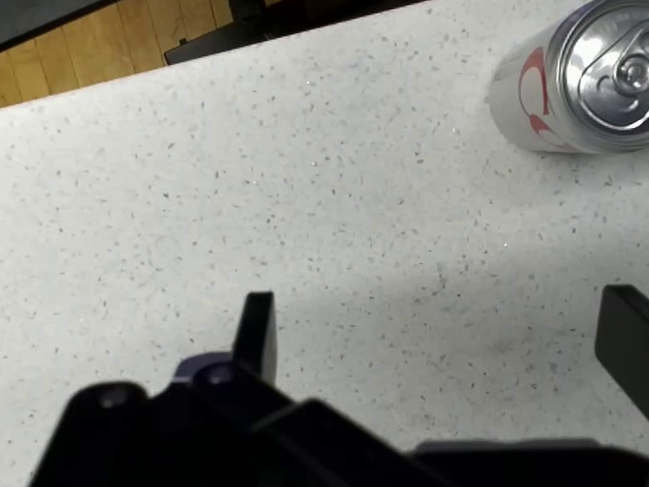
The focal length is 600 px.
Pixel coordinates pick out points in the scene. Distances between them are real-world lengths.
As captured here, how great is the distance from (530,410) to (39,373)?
11.02 inches

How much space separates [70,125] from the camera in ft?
1.06

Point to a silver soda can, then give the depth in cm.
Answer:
(632, 76), 21.0 cm

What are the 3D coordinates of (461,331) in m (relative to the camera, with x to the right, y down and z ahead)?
(0.076, 0.049, 0.332)

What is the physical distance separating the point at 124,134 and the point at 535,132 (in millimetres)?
209

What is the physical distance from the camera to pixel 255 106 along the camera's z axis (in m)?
0.32

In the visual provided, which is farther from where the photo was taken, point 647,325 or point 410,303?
point 410,303

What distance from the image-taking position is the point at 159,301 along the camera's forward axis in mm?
336

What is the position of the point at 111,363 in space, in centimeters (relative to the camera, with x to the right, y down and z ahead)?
(-12.2, 6.8, 34.2)

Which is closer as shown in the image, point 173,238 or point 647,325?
point 647,325

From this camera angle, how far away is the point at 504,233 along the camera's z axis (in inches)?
12.72

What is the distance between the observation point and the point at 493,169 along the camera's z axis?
0.32m

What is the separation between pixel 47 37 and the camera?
46.06 inches

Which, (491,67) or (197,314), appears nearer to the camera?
(491,67)

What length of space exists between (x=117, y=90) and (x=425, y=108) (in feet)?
0.54

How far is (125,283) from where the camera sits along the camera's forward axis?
0.34 metres

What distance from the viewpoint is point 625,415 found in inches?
13.24

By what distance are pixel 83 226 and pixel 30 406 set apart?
4.41 inches
